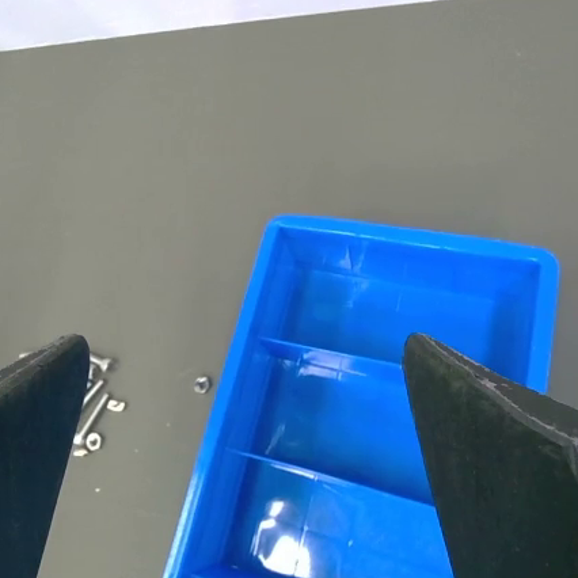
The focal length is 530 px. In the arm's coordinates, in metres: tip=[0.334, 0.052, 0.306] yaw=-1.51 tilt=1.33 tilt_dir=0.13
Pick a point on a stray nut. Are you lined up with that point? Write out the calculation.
Stray nut: pixel (201, 381)
Going straight down, the gripper lands at: (344, 459)
Offset right in the image ~ -0.117 m
Offset up in the image ~ 0.066 m
Image right, in the arm's axes = (cos(yaw), sin(yaw)) = (cos(-1.51), sin(-1.51)) = (0.061, -0.998)
Image up, in the arm's axes = (-sin(yaw), cos(yaw)) = (0.998, 0.061)
Move = offset right * image right + offset up * image up = -0.117 * (0.061, -0.998) + 0.066 * (0.998, 0.061) = (0.059, 0.121) m
Target = tip + move = (0.334, 0.052) + (0.059, 0.121) = (0.393, 0.173) m
Length of the move = sqrt(0.059**2 + 0.121**2) = 0.135 m
Lined up (within 0.02 m)? 0.135 >= 0.02, so no
